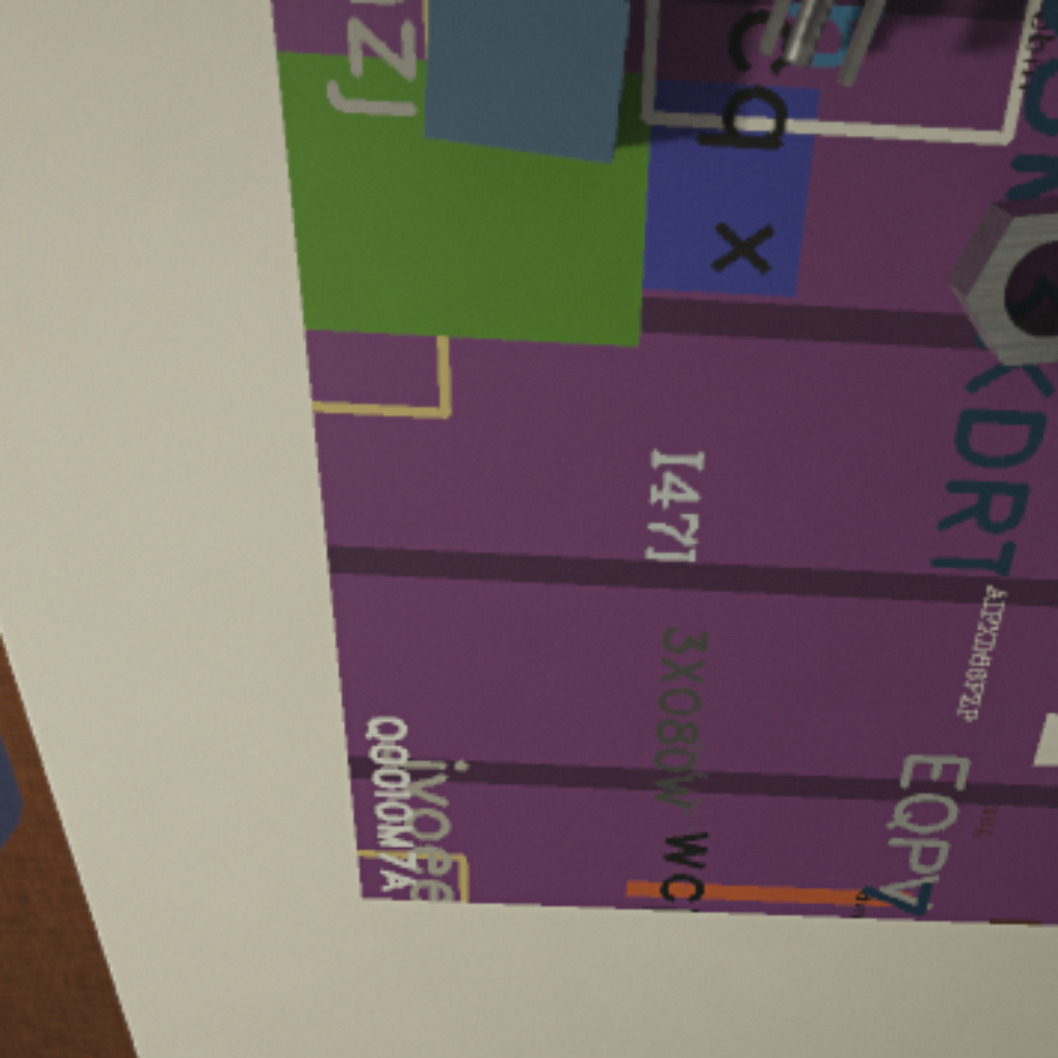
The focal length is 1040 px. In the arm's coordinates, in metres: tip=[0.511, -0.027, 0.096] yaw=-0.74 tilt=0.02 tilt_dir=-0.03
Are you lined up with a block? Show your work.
Block: pixel (524, 66)
Going straight down, the gripper lands at: (595, 378)
Offset right in the picture ≈ -0.010 m
Offset up in the picture ≈ 0.056 m
Picture right, in the arm's axes = (cos(yaw), sin(yaw)) = (cos(-0.74), sin(-0.74)) = (0.738, -0.674)
Picture up, in the arm's axes = (-sin(yaw), cos(yaw)) = (0.674, 0.738)
Move = offset right · picture right + offset up · picture up = -0.010 · (0.738, -0.674) + 0.056 · (0.674, 0.738) = (0.030, 0.048) m
Target = tip + move = (0.511, -0.027) + (0.030, 0.048) = (0.541, 0.021) m
Distance to move = √(0.030² + 0.048²) = 0.057 m
Lined up (within 0.02 m)? 0.057 ≥ 0.02, so no
